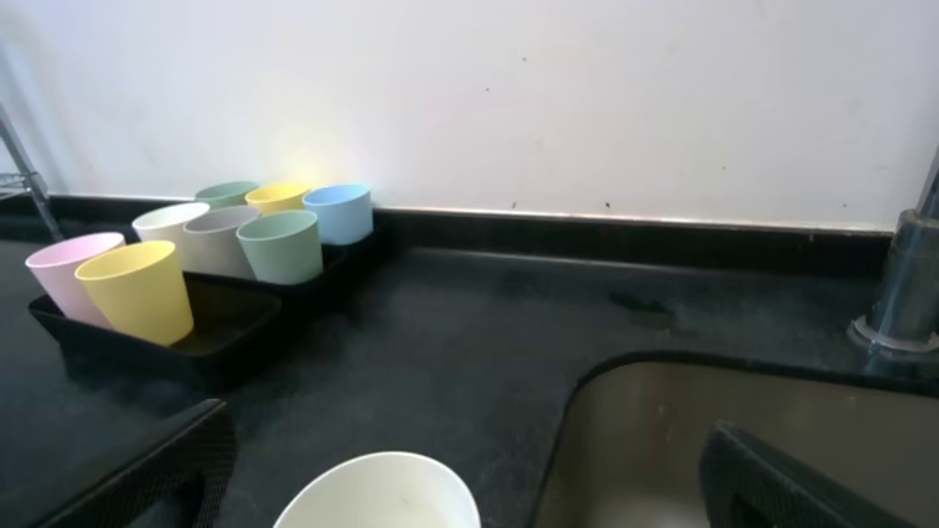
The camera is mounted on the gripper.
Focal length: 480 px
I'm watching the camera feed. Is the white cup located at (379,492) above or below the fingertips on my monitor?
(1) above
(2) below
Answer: 2
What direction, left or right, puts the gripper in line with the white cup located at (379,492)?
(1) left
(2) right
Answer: 1
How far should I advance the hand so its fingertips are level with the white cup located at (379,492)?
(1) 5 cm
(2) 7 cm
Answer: 1
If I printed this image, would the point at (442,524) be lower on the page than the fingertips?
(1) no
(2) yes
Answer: 2
